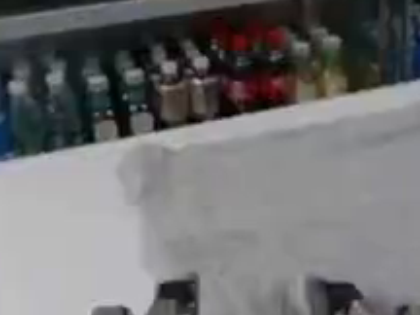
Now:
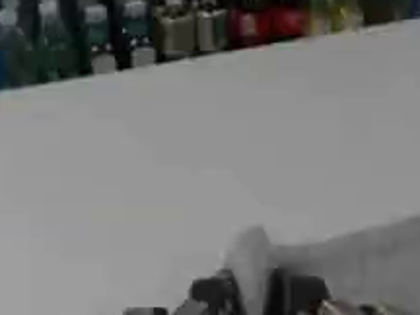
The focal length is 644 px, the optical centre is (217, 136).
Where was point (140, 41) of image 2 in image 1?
[139, 107]
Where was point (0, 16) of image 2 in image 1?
[11, 87]
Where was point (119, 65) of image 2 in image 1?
[120, 130]
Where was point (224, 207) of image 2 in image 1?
[148, 247]
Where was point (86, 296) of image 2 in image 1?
[37, 311]
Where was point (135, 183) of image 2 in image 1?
[85, 231]
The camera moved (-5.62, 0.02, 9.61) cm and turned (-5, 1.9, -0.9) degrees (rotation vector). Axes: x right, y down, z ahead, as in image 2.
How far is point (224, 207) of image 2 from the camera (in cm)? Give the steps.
Match in image 1: (148, 247)
Lens distortion: small
With the camera's turn undone = (148, 247) rotated by (5, -1.9, 0.9) degrees = (126, 189)
Shift in x = 126 - 224 = -98 px
Pixels from centre = 126 - 217 = -91 px
Depth = (focal length × move right - pixels from centre × move ahead) / shift = (644 × (-5.62) - (-91) × 9.61) / (-98) = (-3619.28 - (-874.51)) / (-98) = -2744.77 / (-98) = 28.0 cm
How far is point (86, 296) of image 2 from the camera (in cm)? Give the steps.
Match in image 1: (37, 311)
Lens distortion: small
With the camera's turn undone = (37, 311) rotated by (5, -1.9, 0.9) degrees = (15, 250)
Shift in x = 15 - 86 = -71 px
Pixels from centre = 15 - 217 = -202 px
Depth = (focal length × move right - pixels from centre × move ahead) / shift = (644 × (-5.62) - (-202) × 9.61) / (-71) = (-3619.28 - (-1941.22)) / (-71) = -1678.06 / (-71) = 23.6 cm
